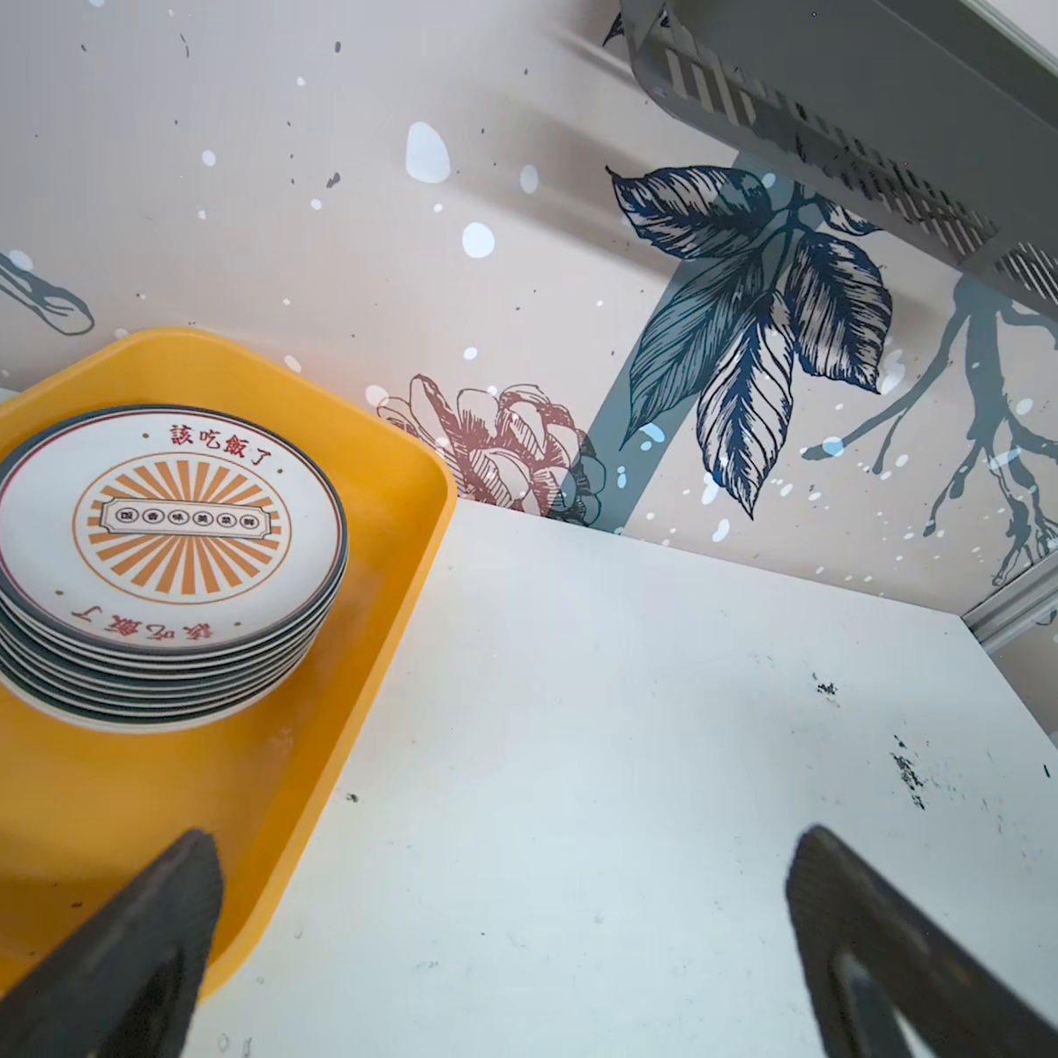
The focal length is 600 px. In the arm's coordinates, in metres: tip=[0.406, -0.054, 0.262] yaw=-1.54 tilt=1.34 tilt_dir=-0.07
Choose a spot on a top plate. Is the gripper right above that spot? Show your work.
Top plate: pixel (160, 530)
Going straight down, the gripper lands: below the picture
Offset right in the picture ~ -0.127 m
Offset up in the picture ~ 0.216 m
Picture right, in the arm's axes = (cos(yaw), sin(yaw)) = (cos(-1.54), sin(-1.54)) = (0.031, -1.000)
Picture up, in the arm's axes = (-sin(yaw), cos(yaw)) = (1.000, 0.031)
Move = offset right * picture right + offset up * picture up = -0.127 * (0.031, -1.000) + 0.216 * (1.000, 0.031) = (0.212, 0.134) m
Target = tip + move = (0.406, -0.054) + (0.212, 0.134) = (0.618, 0.080) m
Length of the move = sqrt(0.212**2 + 0.134**2) = 0.251 m
Lined up (within 0.02 m)? 0.251 >= 0.02, so no
